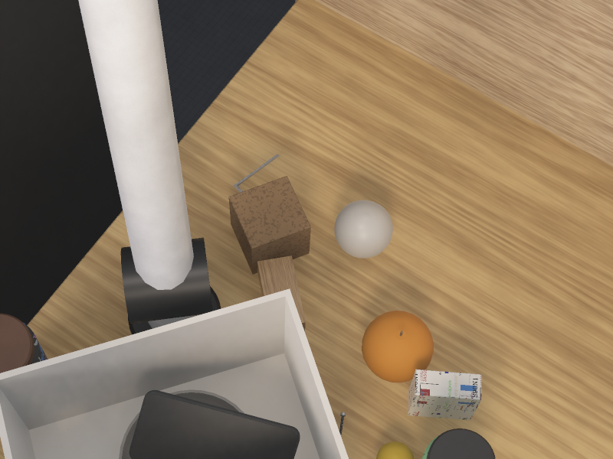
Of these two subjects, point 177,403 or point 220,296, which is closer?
point 177,403

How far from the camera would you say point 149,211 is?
105.5 cm

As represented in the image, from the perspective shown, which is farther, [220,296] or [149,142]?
[220,296]

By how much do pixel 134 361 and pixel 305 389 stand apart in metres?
0.176

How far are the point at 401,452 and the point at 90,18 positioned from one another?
0.577 meters

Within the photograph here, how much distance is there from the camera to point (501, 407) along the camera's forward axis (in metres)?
1.275

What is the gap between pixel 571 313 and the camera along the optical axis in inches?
52.17

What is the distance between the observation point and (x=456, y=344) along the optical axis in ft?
4.283

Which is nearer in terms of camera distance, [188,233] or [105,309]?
[188,233]

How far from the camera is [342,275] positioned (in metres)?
1.339

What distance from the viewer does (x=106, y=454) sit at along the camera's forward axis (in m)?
1.239

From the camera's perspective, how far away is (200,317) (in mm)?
1131

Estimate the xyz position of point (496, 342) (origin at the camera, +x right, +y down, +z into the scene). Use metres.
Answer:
(0.213, 0.127, 1.308)

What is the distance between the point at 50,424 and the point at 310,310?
311 mm

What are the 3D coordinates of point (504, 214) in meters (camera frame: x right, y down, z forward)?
(0.234, -0.018, 1.377)

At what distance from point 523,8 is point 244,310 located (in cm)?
45.9

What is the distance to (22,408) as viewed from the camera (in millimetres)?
1184
